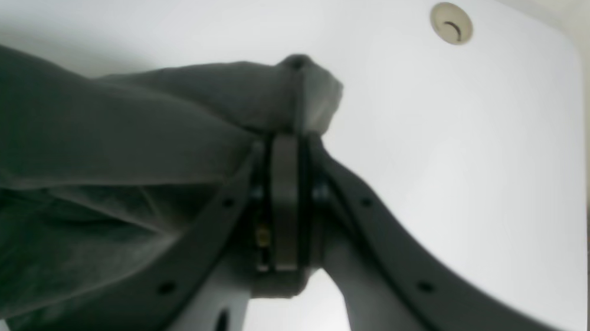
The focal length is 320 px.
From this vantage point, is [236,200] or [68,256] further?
[68,256]

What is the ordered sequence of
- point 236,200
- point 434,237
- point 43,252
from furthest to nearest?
point 434,237 → point 43,252 → point 236,200

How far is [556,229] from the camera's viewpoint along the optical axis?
393 mm

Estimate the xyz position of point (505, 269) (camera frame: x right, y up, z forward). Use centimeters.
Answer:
(23.9, -11.8, 36.1)

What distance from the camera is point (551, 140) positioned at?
433 mm

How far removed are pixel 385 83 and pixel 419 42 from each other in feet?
0.285

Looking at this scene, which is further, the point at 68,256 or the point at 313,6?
the point at 313,6

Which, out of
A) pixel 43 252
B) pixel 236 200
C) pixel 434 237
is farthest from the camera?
pixel 434 237

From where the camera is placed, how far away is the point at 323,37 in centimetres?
38.9

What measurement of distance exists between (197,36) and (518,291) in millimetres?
454

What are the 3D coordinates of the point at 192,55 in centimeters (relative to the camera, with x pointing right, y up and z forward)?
(-10.7, 11.5, 34.3)

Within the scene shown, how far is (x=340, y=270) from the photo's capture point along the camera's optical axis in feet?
0.287

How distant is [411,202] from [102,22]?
37.5 cm

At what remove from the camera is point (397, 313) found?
5.7 centimetres

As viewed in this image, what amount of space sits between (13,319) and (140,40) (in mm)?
264

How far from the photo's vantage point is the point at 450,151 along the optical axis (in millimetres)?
388

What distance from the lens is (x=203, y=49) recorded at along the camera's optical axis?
1.141 feet

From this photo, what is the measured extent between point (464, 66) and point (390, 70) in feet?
0.371

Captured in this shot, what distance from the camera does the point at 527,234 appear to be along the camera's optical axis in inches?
15.00

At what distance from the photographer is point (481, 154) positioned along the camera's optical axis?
39.8 centimetres

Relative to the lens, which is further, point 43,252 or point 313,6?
point 313,6

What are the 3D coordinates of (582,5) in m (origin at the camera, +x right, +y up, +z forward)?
(0.449, 0.250, 0.499)

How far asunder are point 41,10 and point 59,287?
26.8cm
